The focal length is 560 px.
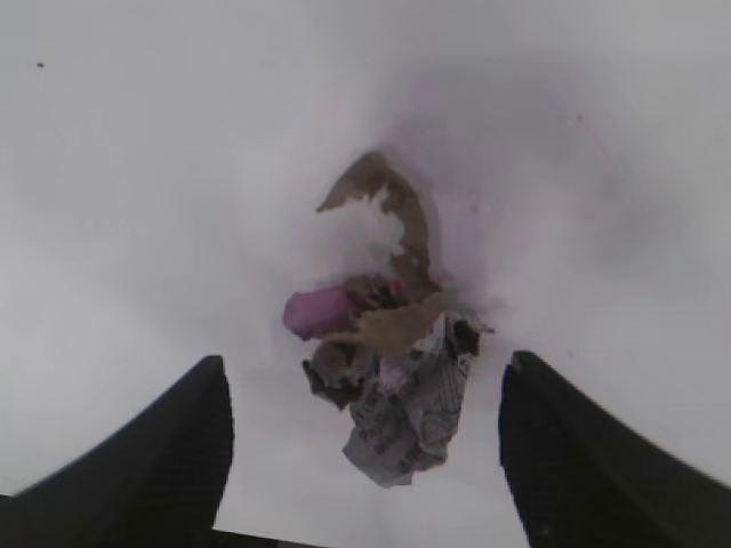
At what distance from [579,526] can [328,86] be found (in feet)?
0.295

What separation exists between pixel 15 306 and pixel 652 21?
161 millimetres

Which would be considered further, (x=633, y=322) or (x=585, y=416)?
(x=633, y=322)

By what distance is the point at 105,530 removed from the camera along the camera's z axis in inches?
2.53

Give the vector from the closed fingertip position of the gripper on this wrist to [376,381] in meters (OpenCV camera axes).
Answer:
(0.003, 0.004, 0.006)

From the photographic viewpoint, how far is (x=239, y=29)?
112 millimetres

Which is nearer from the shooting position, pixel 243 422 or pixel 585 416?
pixel 585 416

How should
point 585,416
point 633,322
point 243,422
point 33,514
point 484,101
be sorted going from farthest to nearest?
point 243,422 > point 633,322 > point 484,101 > point 585,416 > point 33,514

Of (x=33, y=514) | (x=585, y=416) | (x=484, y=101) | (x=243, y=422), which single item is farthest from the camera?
(x=243, y=422)

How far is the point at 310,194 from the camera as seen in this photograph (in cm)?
12.6

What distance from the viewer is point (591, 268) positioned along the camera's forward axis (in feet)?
0.424

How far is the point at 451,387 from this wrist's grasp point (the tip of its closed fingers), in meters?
0.026

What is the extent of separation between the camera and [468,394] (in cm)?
14.9

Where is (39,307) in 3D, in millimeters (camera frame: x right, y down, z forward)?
(-85, 14, 147)

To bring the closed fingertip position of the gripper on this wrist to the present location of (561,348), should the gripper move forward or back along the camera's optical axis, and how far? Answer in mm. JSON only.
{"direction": "forward", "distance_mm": 19}

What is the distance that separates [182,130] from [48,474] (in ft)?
0.413

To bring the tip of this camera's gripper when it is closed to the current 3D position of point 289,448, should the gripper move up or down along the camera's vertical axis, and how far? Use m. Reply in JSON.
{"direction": "down", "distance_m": 0.031}

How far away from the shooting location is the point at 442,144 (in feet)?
0.390

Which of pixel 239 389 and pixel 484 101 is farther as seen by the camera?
pixel 239 389

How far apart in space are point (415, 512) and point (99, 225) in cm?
12.1

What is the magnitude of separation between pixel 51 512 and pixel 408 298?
77 mm

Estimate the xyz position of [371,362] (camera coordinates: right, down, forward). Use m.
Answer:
(0.001, 0.024, 0.122)

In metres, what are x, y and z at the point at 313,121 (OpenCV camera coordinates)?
(-0.012, -0.028, 0.119)

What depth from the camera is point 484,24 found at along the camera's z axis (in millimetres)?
108

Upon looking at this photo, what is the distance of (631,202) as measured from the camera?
12.1 cm

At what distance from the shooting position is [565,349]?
0.140 meters
